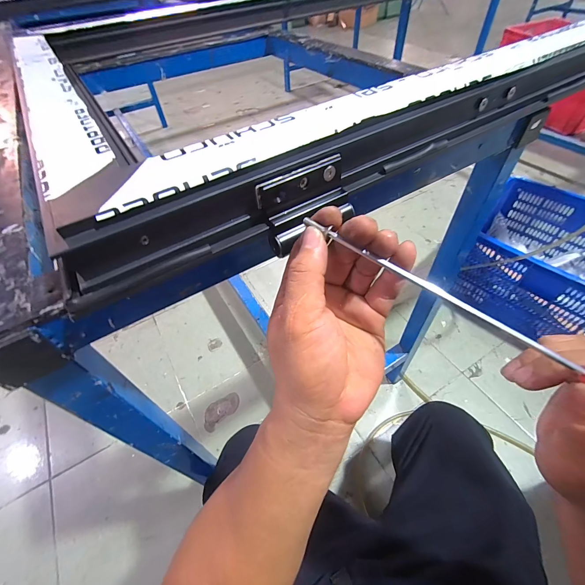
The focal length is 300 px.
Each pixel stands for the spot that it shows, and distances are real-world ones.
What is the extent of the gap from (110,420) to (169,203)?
23.7 centimetres

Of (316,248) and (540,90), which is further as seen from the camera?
(540,90)

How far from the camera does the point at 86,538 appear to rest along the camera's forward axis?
76.2cm

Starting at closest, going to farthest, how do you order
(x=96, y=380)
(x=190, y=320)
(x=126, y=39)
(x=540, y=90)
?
(x=96, y=380)
(x=540, y=90)
(x=126, y=39)
(x=190, y=320)

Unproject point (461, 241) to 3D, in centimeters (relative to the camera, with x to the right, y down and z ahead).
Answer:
(29.7, -8.9, 53.7)

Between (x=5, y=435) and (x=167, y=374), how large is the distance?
487mm

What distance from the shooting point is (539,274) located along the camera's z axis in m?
0.918

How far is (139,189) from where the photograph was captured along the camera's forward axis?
0.191m

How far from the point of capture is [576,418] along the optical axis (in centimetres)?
17.1

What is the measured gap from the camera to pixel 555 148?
178.5cm

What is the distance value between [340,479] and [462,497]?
0.395 m

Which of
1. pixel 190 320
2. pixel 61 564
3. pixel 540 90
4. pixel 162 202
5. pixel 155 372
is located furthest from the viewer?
pixel 190 320

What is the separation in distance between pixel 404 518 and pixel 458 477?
0.381 feet

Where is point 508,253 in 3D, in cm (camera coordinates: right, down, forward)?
(66.4, -12.0, 93.7)

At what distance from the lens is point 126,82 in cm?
65.1

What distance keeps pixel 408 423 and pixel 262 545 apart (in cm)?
52.9

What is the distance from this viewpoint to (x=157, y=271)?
7.94 inches

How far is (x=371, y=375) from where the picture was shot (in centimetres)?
21.3

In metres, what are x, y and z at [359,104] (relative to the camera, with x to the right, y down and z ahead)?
(0.058, -0.164, 0.265)

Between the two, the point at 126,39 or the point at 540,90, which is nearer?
the point at 540,90

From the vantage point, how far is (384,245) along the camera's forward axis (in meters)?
0.190

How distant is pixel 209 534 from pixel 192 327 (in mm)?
946
